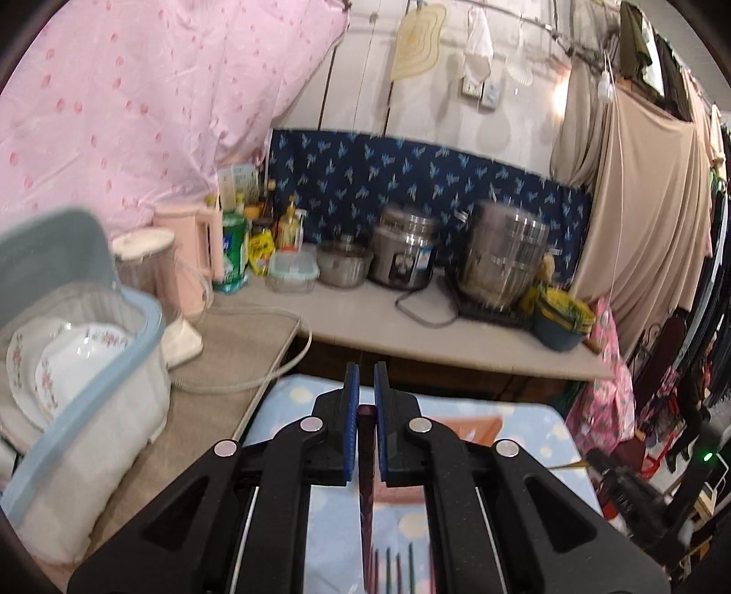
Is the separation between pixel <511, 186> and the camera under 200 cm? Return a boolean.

true

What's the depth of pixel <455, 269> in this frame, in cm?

around 115.2 cm

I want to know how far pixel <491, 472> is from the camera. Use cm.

around 6.2 cm

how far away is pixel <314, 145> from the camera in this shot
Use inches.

around 40.2 in

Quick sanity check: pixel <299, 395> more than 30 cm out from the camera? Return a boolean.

true

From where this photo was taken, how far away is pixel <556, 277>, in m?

around 1.028 m

